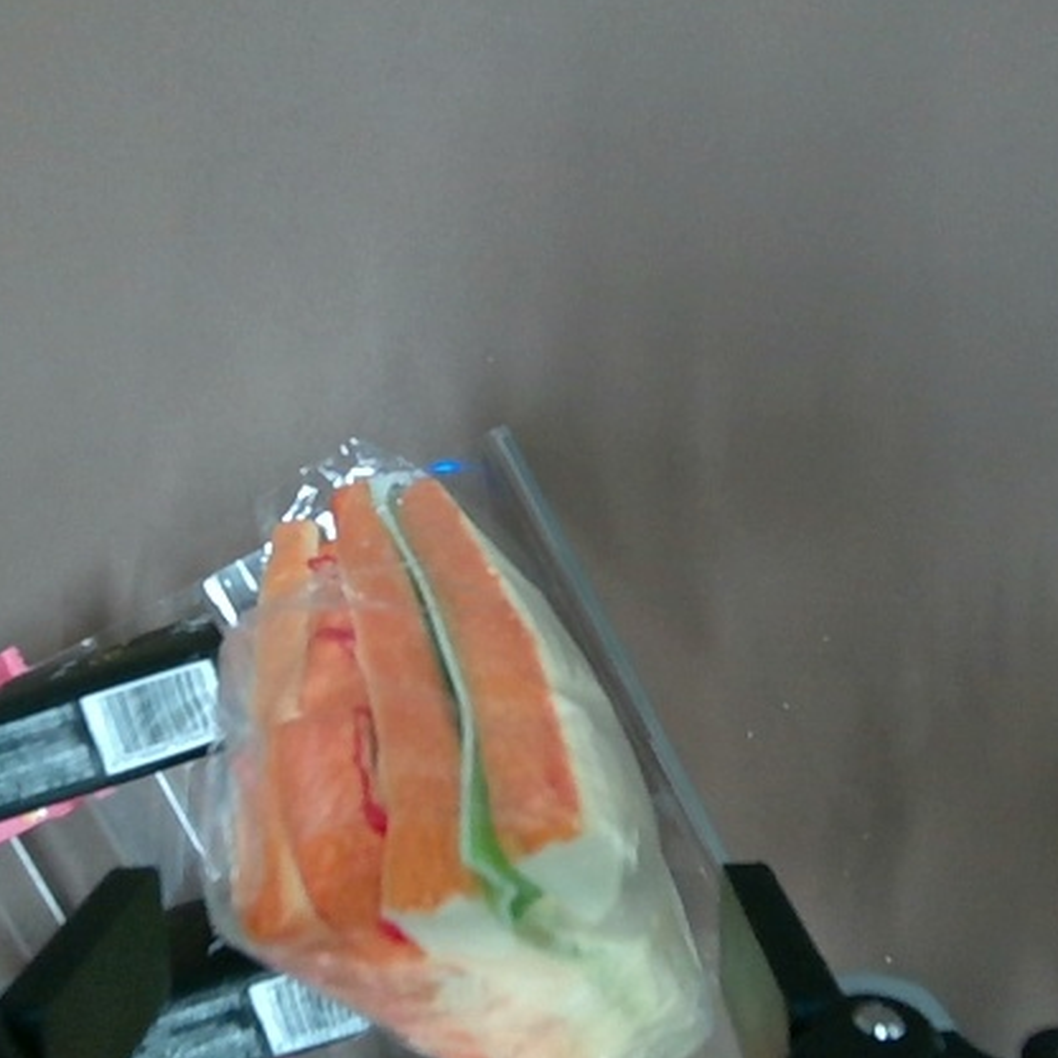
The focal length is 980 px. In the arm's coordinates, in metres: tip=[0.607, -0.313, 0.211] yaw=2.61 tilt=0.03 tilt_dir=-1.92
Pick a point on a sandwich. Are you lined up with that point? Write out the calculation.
Sandwich: pixel (438, 817)
Going straight down, the gripper lands at: (450, 877)
Error right in the image ~ 0.001 m
Error up in the image ~ 0.020 m
Image right, in the arm's axes = (cos(yaw), sin(yaw)) = (cos(2.61), sin(2.61)) = (-0.862, 0.507)
Image up, in the arm's axes = (-sin(yaw), cos(yaw)) = (-0.507, -0.862)
Move = error right * image right + error up * image up = 0.001 * (-0.862, 0.507) + 0.020 * (-0.507, -0.862) = (-0.011, -0.017) m
New position = tip + move = (0.607, -0.313) + (-0.011, -0.017) = (0.596, -0.330) m
Distance to move = sqrt((-0.011)**2 + (-0.017)**2) = 0.02025 m
Lined up (within 0.02 m)? 0.02025 >= 0.02, so no
